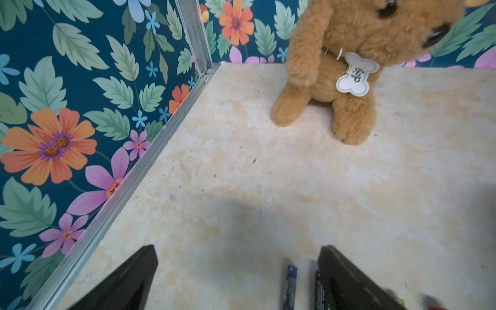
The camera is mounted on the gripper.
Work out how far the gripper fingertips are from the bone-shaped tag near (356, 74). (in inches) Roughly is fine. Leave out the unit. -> 9
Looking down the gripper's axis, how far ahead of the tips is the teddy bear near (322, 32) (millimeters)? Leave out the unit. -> 159
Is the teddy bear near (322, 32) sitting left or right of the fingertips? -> right
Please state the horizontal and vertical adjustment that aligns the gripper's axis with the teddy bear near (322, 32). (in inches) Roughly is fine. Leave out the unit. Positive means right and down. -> 3, -5
